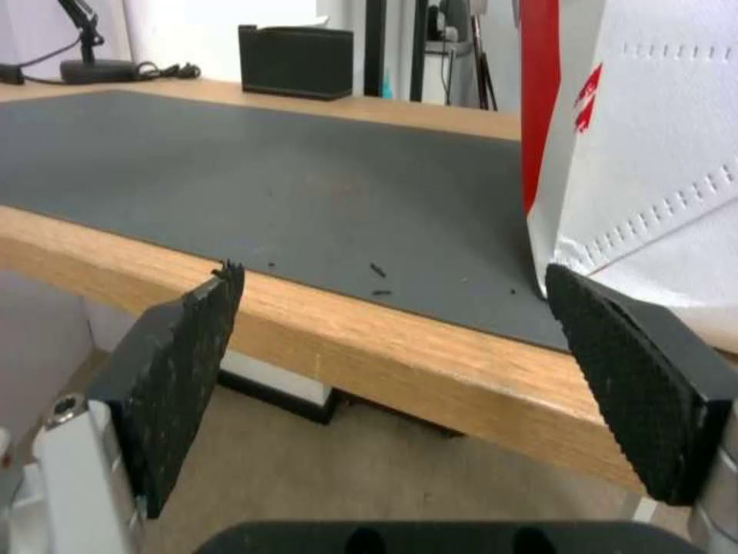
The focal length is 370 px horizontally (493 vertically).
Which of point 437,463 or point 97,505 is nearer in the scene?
point 97,505

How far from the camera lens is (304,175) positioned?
1.246ft

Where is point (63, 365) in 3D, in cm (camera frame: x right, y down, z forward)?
(-102.4, 22.4, 124.1)

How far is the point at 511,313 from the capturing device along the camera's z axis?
223 mm

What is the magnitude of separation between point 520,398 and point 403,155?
0.306 metres

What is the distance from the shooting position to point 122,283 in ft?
0.858

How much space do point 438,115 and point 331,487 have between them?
801 millimetres

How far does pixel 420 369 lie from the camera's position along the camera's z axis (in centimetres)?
19.8

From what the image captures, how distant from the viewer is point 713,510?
7.4 centimetres

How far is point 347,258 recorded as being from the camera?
10.34 inches

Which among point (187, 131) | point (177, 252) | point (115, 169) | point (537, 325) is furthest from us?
point (187, 131)

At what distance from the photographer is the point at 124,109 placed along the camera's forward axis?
0.582 m

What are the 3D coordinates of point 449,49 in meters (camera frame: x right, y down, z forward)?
(0.378, -0.813, 1.796)

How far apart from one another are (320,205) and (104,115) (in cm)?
43.5

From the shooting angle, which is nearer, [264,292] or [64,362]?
[264,292]

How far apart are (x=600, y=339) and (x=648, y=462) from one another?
0.026m

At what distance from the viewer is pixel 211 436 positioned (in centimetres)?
116.2

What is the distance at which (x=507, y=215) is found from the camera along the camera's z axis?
0.322 m

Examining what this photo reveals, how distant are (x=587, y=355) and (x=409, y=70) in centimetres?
153.6

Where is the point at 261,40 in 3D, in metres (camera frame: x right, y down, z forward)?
(-0.212, -0.344, 0.729)

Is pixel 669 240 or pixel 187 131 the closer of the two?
pixel 669 240

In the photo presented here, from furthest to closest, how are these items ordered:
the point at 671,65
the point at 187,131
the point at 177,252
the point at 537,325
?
the point at 187,131 → the point at 177,252 → the point at 537,325 → the point at 671,65

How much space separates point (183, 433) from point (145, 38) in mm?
1146
